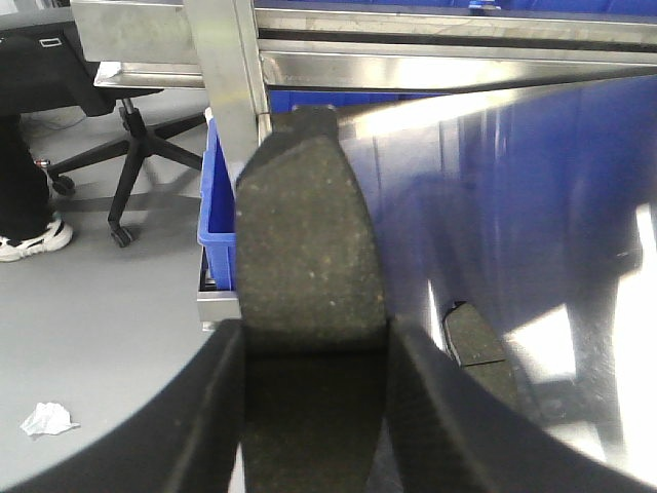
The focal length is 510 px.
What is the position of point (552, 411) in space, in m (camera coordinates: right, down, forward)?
(0.151, 0.120, 0.329)

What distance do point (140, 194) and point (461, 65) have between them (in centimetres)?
130.6

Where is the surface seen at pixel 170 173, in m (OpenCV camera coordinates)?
(-0.492, -0.172, 1.705)

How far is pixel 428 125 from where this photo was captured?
0.55 meters

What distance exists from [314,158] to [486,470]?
0.07 metres

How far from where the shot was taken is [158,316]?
133.4 cm

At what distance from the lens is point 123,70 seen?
1.943ft

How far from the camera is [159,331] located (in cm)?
130.4

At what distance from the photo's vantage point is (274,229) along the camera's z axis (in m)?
0.11

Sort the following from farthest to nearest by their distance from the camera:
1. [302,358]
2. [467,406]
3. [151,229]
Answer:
[151,229] → [302,358] → [467,406]

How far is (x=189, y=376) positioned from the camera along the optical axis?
90 millimetres

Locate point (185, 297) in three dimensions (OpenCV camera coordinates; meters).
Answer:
(-0.357, 0.197, 1.370)

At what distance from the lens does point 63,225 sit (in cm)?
153.9

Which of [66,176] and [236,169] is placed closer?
[236,169]

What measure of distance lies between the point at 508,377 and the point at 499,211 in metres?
0.16

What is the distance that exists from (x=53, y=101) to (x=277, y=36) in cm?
90.5

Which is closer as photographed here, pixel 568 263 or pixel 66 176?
pixel 568 263

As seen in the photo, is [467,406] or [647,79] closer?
[467,406]

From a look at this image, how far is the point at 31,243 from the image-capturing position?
4.871 ft

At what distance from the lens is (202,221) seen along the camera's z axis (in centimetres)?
84.7

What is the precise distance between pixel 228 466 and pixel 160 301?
1347 millimetres

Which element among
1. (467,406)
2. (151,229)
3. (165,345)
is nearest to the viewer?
(467,406)

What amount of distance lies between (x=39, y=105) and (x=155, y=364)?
2.263ft
